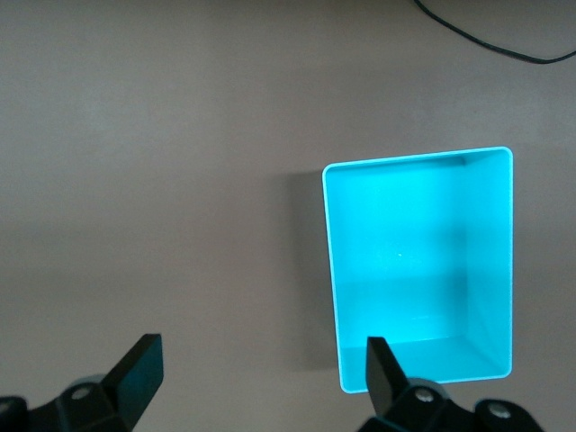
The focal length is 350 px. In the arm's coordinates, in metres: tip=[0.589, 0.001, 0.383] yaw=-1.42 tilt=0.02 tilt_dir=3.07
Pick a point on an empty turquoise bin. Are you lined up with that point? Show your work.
Empty turquoise bin: pixel (490, 269)
Where the gripper would land: (281, 223)
Error right in the picture ≈ 0.297 m
Error up in the picture ≈ -0.062 m
Picture right, in the arm's axes = (cos(yaw), sin(yaw)) = (cos(-1.42), sin(-1.42)) = (0.150, -0.989)
Picture up, in the arm's axes = (-sin(yaw), cos(yaw)) = (0.989, 0.150)
Move = error right × picture right + error up × picture up = 0.297 × (0.150, -0.989) + (-0.062) × (0.989, 0.150) = (-0.017, -0.303) m
New position = tip + move = (0.589, 0.001) + (-0.017, -0.303) = (0.572, -0.302) m
Distance to move = √((-0.017)² + (-0.303)²) = 0.303 m
Lined up (within 0.02 m)? 0.303 ≥ 0.02, so no
